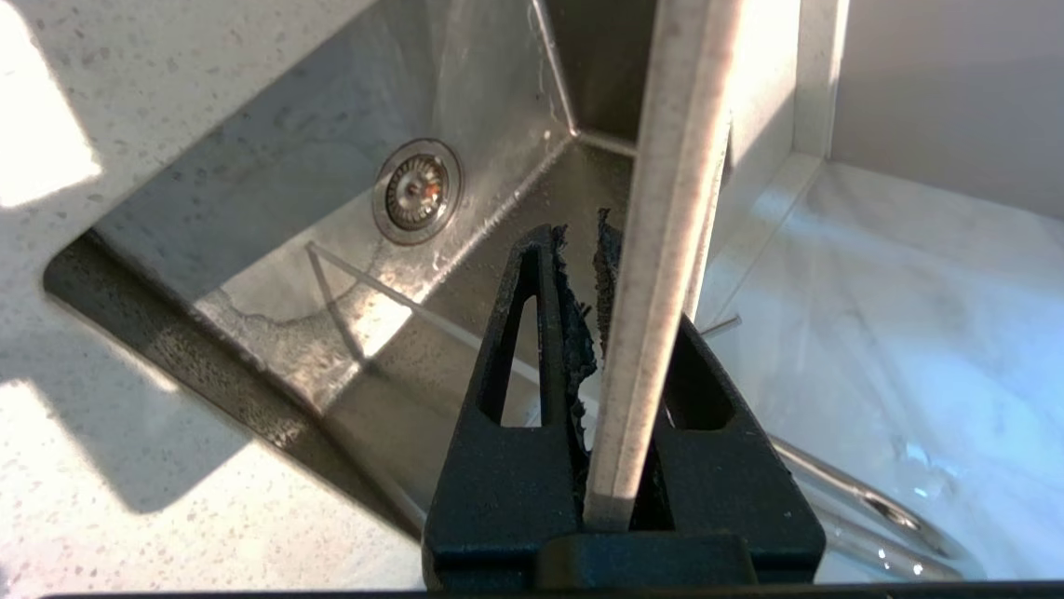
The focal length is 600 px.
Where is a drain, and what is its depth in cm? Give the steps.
Pixel: (415, 192)
Endpoints: (393, 240), (439, 142)
Size in the image = sqrt((439 - 393)^2 + (240 - 142)^2) = 108 px
True size ≈ 11.4 cm
Distance from the camera = focal length * true size / size in the image = 600 * 11.4 / 108 = 63.3 cm
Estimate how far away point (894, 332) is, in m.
0.626
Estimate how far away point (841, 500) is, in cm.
50.9
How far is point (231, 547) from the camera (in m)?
0.335
